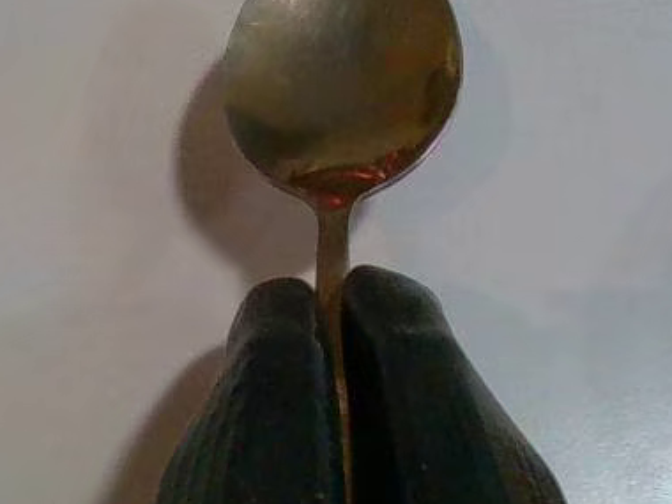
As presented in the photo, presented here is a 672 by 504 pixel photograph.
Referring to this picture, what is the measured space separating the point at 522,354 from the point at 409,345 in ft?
0.158

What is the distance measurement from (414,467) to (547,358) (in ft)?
0.199

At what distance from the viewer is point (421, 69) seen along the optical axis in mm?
116

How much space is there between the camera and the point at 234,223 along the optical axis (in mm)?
131

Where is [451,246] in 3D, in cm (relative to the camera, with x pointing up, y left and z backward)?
(0.1, -2.0, -12.8)

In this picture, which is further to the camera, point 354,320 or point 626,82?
point 626,82

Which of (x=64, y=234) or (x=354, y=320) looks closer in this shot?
(x=354, y=320)

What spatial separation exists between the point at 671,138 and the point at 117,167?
0.341 ft

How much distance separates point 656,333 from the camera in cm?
11.9

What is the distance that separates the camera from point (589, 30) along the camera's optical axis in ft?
0.486

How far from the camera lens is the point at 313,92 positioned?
0.385 ft

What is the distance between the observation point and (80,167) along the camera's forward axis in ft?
0.446

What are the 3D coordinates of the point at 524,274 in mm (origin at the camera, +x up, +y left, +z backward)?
(-4, -32, -125)

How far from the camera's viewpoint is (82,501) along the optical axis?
11.0cm

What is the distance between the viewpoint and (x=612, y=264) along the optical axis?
0.125 m

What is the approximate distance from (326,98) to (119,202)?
0.045m

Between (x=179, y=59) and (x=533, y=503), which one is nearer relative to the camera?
(x=533, y=503)

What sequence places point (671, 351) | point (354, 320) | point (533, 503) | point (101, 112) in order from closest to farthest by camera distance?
point (533, 503)
point (354, 320)
point (671, 351)
point (101, 112)

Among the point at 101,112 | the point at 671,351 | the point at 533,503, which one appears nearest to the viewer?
the point at 533,503

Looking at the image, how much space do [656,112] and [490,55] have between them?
1.29 inches

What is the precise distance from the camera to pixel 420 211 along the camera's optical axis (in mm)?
132

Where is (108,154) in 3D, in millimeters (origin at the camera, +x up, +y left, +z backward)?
(19, 45, -137)

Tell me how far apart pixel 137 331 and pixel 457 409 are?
71 millimetres
